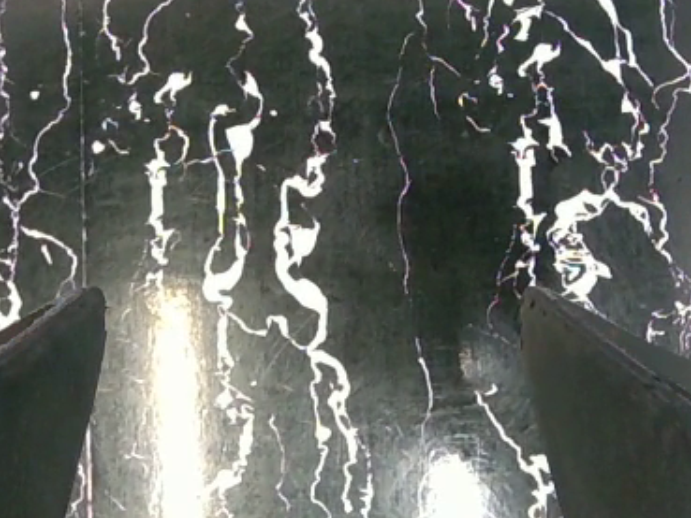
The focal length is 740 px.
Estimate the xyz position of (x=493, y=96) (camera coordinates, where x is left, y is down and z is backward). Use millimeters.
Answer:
(-74, -82, -365)

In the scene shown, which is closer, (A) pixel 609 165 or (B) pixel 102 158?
(A) pixel 609 165

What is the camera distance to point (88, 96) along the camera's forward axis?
390mm

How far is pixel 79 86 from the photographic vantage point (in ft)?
1.28

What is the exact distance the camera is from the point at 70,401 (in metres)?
0.13

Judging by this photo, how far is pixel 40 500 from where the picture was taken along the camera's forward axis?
11.6 cm

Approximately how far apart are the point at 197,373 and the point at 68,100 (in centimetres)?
16.5

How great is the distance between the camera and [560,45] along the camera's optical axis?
0.36 m

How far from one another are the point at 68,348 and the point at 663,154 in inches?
12.25

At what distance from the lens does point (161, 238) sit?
0.39 metres

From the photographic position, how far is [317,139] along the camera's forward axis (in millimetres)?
375

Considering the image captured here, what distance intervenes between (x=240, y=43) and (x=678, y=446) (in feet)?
1.10

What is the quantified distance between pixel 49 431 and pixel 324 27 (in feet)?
0.98

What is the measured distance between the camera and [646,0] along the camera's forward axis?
0.36 m

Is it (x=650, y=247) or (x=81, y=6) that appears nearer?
(x=650, y=247)

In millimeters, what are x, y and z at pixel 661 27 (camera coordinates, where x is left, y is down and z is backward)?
(-154, -113, -355)

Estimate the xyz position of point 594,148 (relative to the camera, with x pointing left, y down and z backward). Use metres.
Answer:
(-0.121, -0.054, -0.359)

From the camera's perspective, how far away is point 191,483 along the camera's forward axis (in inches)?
15.13

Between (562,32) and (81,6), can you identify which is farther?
(81,6)

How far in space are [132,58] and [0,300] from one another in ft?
0.49

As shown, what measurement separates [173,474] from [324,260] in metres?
0.14
